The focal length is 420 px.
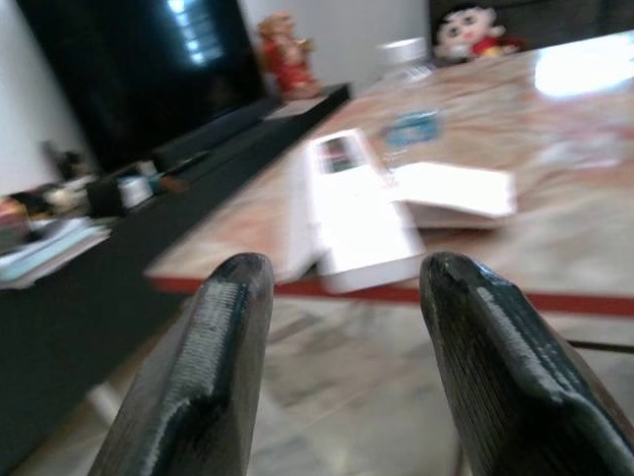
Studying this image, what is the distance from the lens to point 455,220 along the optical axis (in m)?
0.314

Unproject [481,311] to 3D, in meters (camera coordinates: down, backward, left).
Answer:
(0.012, -0.070, -0.028)

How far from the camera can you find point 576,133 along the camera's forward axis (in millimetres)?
447

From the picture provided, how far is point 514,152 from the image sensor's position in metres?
0.447

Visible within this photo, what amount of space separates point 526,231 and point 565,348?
27.9cm

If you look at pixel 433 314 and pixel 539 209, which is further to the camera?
pixel 539 209

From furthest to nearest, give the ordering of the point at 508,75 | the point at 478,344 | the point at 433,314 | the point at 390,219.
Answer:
1. the point at 508,75
2. the point at 390,219
3. the point at 433,314
4. the point at 478,344

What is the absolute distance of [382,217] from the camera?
31.5 cm

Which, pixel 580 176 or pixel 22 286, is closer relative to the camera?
pixel 580 176

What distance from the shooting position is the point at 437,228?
1.131 ft

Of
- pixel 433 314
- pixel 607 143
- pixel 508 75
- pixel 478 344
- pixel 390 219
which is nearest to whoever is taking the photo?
pixel 478 344

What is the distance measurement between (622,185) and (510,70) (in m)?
0.555

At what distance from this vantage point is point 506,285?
76 mm

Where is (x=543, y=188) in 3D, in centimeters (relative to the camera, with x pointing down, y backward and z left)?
(-4.4, -36.1, -19.9)

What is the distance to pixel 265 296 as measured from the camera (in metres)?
0.088

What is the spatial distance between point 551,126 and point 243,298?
522 millimetres

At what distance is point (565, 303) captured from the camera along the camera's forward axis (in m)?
0.247

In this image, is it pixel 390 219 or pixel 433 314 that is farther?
pixel 390 219

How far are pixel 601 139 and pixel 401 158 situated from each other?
0.675ft

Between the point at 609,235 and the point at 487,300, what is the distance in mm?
272

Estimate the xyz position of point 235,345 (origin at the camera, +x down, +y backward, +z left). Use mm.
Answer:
(16, -61, 12)

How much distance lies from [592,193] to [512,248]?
103 millimetres

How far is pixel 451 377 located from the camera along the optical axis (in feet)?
0.267
